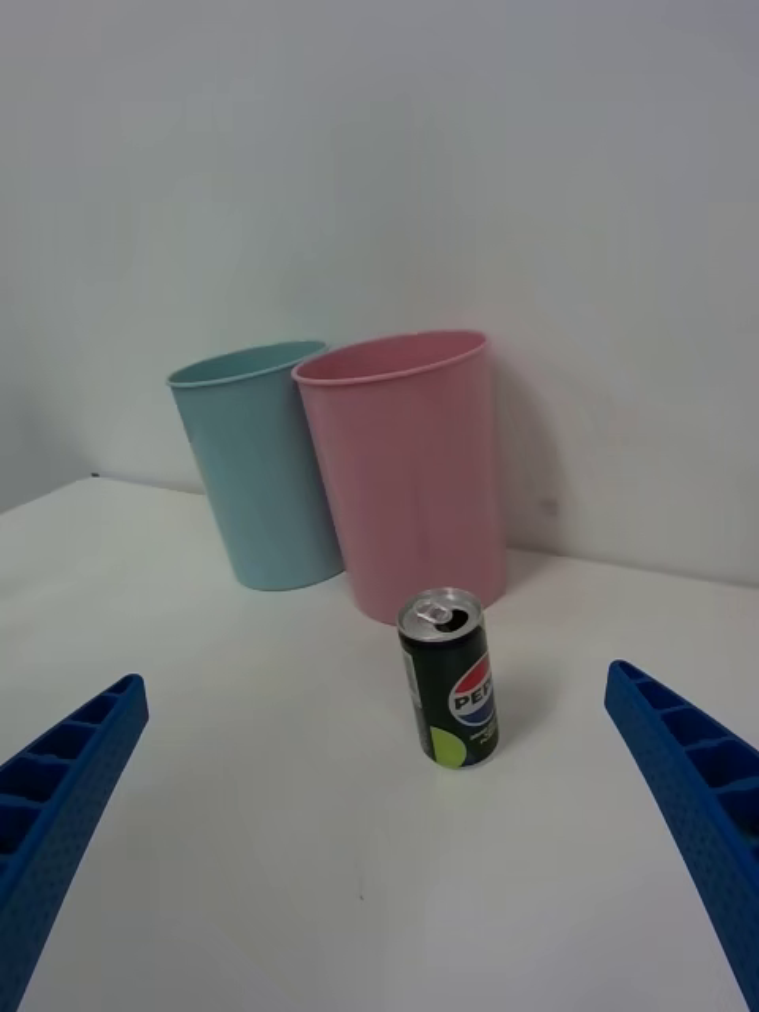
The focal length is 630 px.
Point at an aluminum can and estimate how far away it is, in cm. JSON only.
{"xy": [451, 679], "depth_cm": 36.1}
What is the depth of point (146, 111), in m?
0.675
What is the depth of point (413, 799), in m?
0.377
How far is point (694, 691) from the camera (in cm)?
41.4
